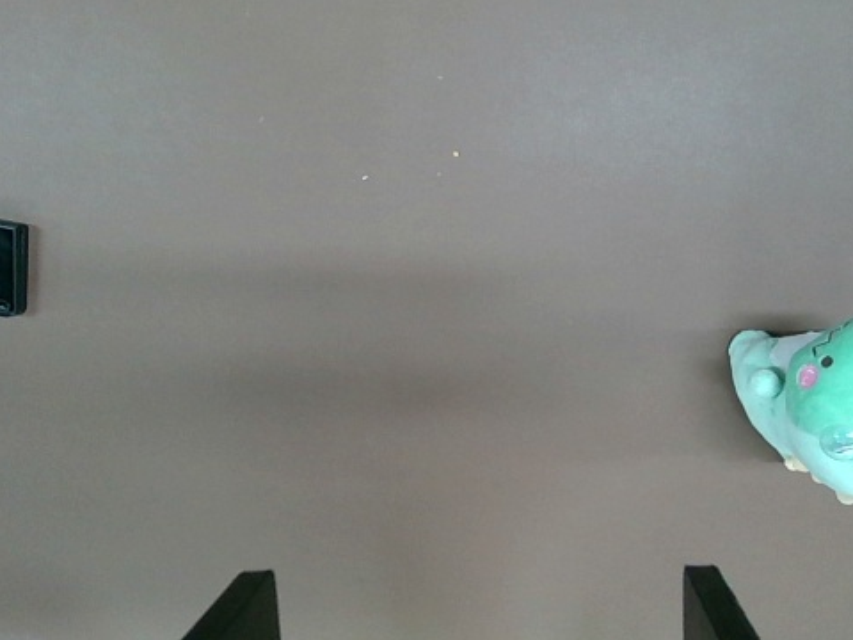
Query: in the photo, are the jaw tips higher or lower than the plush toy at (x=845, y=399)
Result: Lower
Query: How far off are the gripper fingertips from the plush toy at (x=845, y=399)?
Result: About 36.2 centimetres
